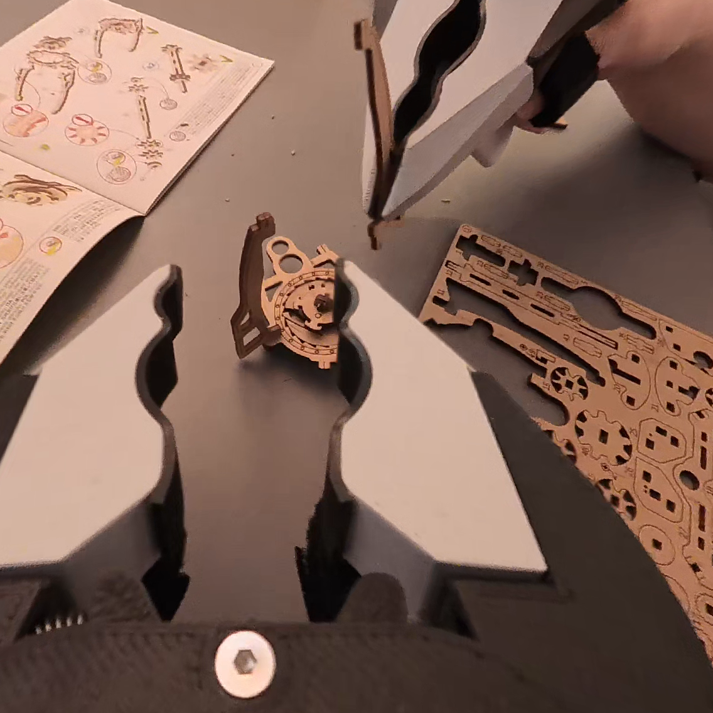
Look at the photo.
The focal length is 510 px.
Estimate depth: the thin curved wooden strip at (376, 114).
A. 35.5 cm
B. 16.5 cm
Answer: B
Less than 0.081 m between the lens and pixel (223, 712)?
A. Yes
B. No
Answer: A
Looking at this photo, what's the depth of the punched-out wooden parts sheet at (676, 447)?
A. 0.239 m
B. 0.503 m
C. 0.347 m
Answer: A
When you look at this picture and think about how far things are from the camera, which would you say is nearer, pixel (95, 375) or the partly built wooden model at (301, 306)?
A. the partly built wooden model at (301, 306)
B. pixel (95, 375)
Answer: B
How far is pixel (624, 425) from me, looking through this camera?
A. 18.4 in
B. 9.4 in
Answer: B
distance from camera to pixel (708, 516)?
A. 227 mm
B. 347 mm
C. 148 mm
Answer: A
